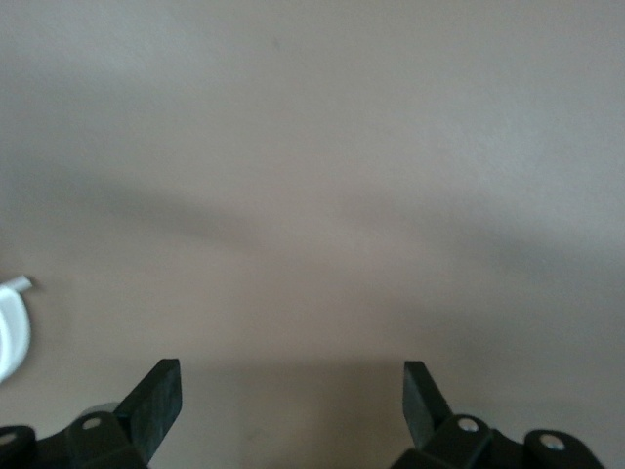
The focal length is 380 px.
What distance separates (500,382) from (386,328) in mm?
141

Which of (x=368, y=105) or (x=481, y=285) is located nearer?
(x=368, y=105)

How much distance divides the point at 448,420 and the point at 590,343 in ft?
1.21

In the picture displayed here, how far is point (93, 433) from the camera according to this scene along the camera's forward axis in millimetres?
99

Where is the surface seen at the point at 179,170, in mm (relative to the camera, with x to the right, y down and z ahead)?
(-116, -58, 323)

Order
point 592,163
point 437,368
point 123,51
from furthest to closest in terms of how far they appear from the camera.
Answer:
point 437,368, point 592,163, point 123,51

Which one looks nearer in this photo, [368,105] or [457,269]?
[368,105]

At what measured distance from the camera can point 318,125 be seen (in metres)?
0.32

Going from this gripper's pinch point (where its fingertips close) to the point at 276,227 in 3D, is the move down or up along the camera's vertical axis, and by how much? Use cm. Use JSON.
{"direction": "up", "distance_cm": 7.3}

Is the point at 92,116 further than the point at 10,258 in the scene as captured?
No

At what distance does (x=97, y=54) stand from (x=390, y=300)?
1.066 ft

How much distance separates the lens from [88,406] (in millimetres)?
388

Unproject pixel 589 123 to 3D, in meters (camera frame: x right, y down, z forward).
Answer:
(0.234, -0.098, 0.321)

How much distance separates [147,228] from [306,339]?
0.593 ft

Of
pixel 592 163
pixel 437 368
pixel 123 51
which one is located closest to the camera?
pixel 123 51

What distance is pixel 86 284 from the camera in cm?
34.9

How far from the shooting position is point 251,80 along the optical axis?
304 mm

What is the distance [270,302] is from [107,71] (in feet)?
0.78

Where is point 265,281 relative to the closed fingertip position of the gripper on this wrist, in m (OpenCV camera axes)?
(-0.037, -0.022, 0.189)

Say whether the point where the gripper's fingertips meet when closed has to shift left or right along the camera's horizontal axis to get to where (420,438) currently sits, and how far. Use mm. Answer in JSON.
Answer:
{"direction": "right", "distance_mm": 46}

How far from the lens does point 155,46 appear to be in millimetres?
295

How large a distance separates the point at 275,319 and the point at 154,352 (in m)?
0.12

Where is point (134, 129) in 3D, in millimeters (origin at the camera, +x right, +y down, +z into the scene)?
(-150, -91, 312)

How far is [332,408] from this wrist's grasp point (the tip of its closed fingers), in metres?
0.26

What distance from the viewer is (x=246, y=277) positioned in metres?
0.35

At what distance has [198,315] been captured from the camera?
0.36 m

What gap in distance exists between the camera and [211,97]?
0.31m
